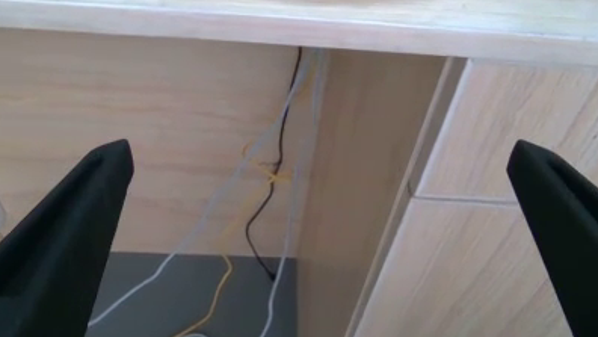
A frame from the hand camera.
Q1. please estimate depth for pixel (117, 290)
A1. 113.8cm.

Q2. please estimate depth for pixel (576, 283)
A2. 10.5cm.

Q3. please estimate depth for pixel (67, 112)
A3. 91.2cm.

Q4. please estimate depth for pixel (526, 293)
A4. 52.2cm.

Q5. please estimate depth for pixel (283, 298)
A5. 116.4cm.

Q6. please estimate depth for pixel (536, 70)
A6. 33.9cm.

